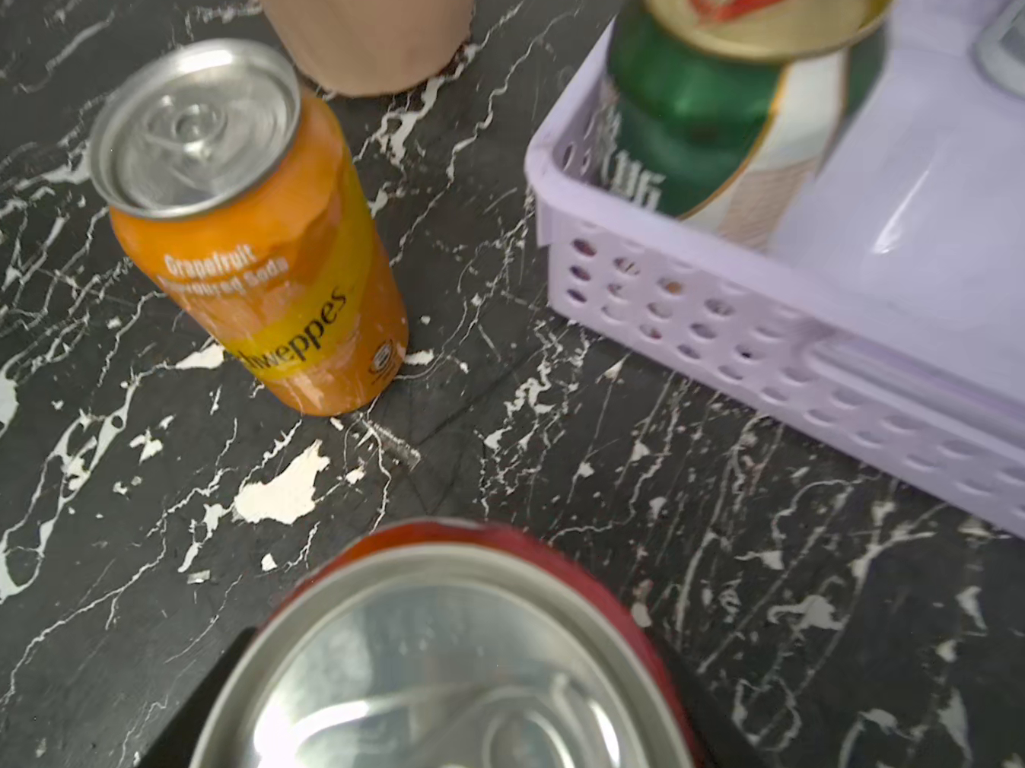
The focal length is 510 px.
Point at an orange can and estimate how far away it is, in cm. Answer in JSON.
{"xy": [223, 171], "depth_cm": 12.1}
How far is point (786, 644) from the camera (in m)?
0.166
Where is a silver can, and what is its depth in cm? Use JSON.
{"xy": [440, 687], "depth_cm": 6.8}
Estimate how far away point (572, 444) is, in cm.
20.1
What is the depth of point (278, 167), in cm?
12.1
